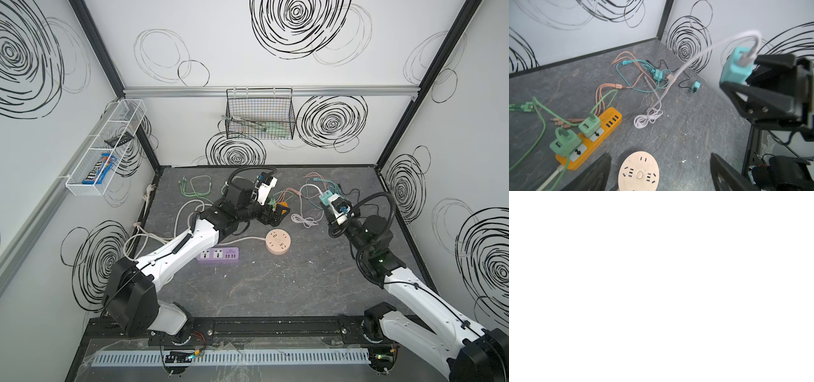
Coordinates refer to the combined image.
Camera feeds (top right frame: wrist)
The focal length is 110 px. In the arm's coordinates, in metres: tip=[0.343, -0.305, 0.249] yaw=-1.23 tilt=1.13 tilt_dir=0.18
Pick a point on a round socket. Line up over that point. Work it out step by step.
Round socket: at (638, 172)
Going straight down, the gripper lands at: (631, 174)
Offset right in the image ≈ 0.017 m
Offset up in the image ≈ 0.003 m
Image right, in the arm's axes = (cos(yaw), sin(yaw)) = (cos(-1.23), sin(-1.23)) = (0.334, -0.942)
Image up, in the arm's axes = (-sin(yaw), cos(yaw)) = (0.942, 0.334)
Move = offset right * image right + offset up * image up = 0.017 * (0.334, -0.942) + 0.003 * (0.942, 0.334) = (0.009, -0.015) m
Target = tip + move = (0.343, -0.305) + (0.009, -0.015) = (0.352, -0.320) m
Distance to move = sqrt(0.009^2 + (-0.015)^2) = 0.017 m
Lined up already (within 0.02 m)? 0.017 < 0.02, so yes
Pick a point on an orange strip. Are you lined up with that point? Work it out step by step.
Orange strip: at (609, 118)
Going straight down, the gripper lands at: (631, 174)
Offset right in the image ≈ -0.082 m
Offset up in the image ≈ 0.122 m
Image right, in the arm's axes = (cos(yaw), sin(yaw)) = (cos(-1.23), sin(-1.23)) = (0.334, -0.942)
Image up, in the arm's axes = (-sin(yaw), cos(yaw)) = (0.942, 0.334)
Move = offset right * image right + offset up * image up = -0.082 * (0.334, -0.942) + 0.122 * (0.942, 0.334) = (0.088, 0.118) m
Target = tip + move = (0.343, -0.305) + (0.088, 0.118) = (0.431, -0.187) m
Distance to move = sqrt(0.088^2 + 0.118^2) = 0.147 m
Lined up (within 0.02 m)? 0.147 >= 0.02, so no
